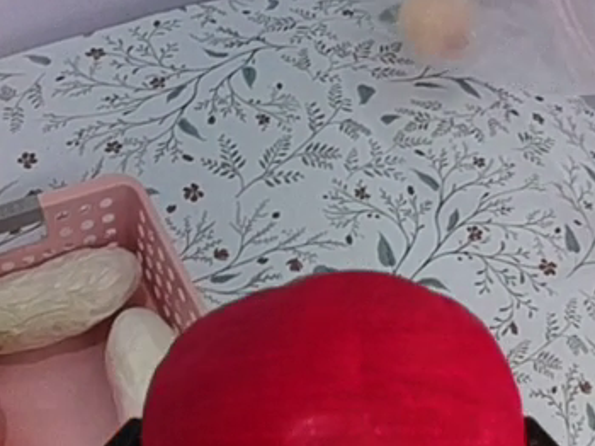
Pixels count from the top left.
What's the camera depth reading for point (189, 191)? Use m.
0.459 metres

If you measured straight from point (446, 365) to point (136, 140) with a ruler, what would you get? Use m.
0.437 metres

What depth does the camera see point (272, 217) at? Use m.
0.461 metres

